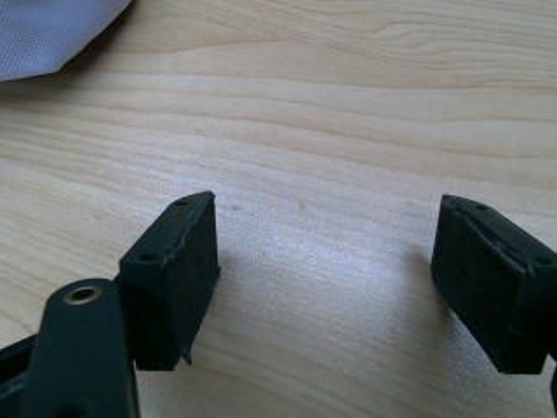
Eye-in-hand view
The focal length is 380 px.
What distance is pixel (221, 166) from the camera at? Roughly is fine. approximately 12 centimeters
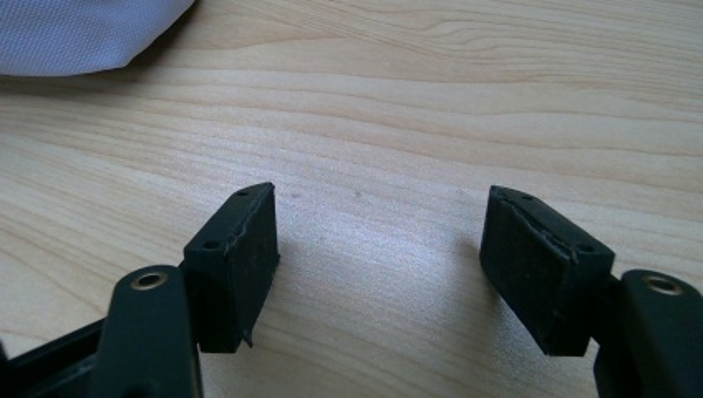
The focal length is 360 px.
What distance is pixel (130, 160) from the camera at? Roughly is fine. approximately 12 centimeters
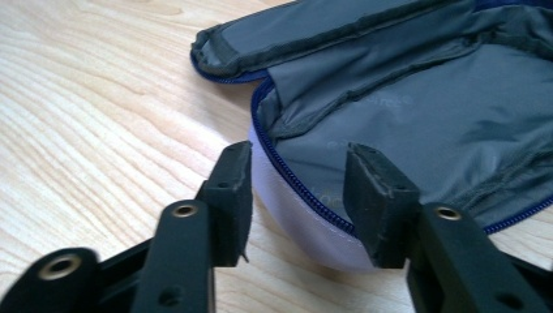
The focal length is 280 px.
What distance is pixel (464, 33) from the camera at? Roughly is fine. approximately 22 centimeters
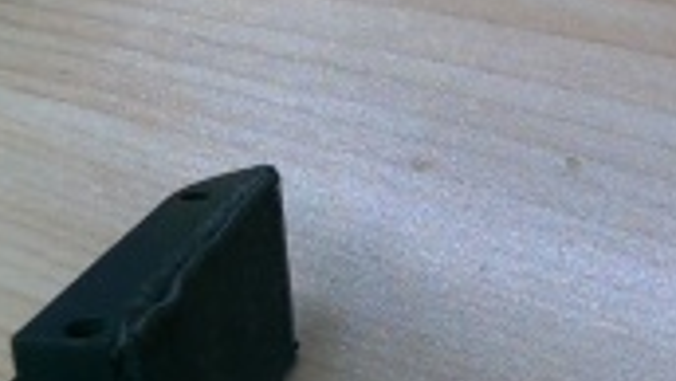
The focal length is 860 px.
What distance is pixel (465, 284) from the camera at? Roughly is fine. approximately 11 centimeters
